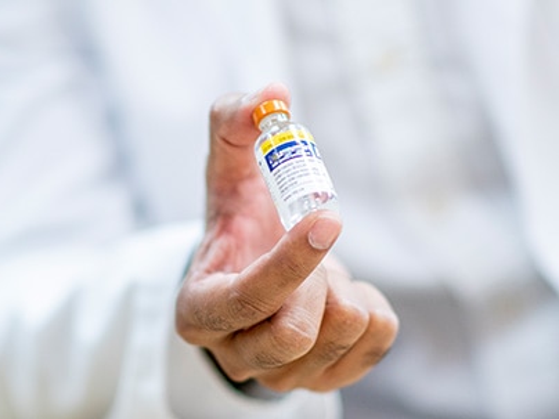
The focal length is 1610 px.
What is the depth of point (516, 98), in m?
0.855
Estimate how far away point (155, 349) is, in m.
0.796
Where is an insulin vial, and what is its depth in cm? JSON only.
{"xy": [291, 165], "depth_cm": 59.8}
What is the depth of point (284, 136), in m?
0.606
